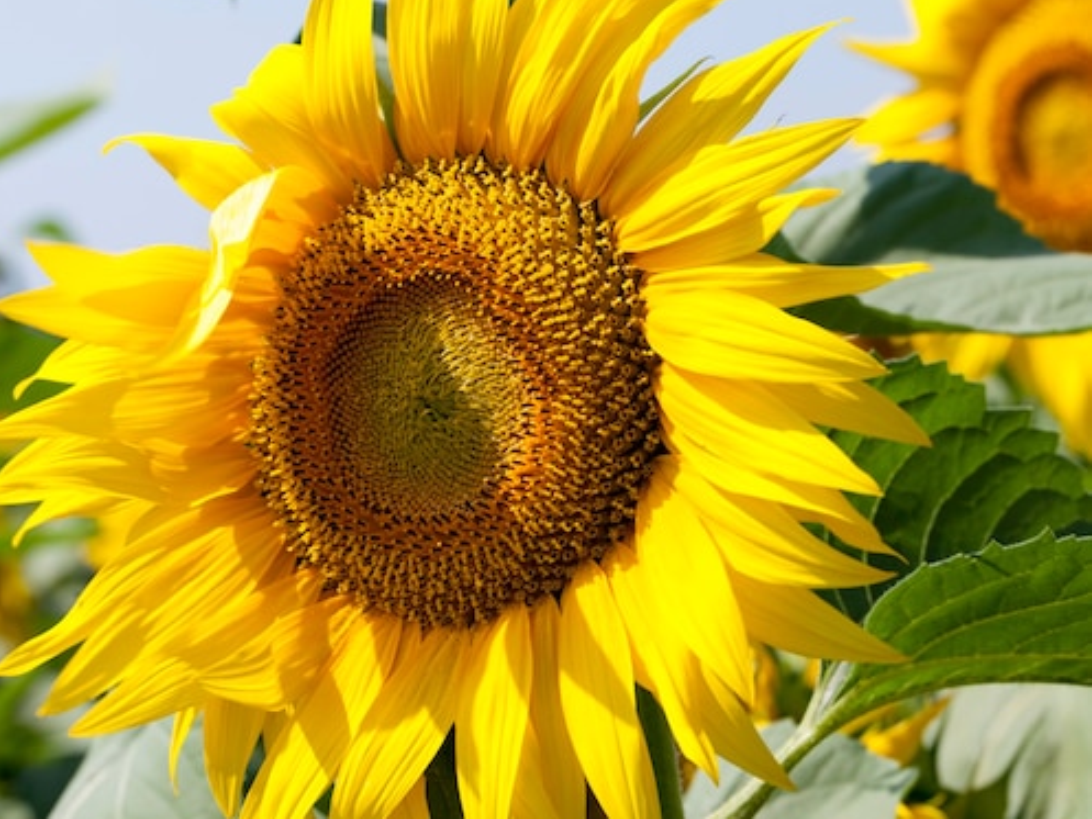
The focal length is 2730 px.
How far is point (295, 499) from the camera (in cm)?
79.4
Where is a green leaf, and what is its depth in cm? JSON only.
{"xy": [959, 477], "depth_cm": 77.4}
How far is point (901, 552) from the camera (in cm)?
78.7
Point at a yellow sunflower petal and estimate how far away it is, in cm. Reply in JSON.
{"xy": [781, 279], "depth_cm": 69.7}
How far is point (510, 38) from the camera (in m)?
0.746
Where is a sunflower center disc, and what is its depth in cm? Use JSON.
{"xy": [455, 396], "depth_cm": 79.0}
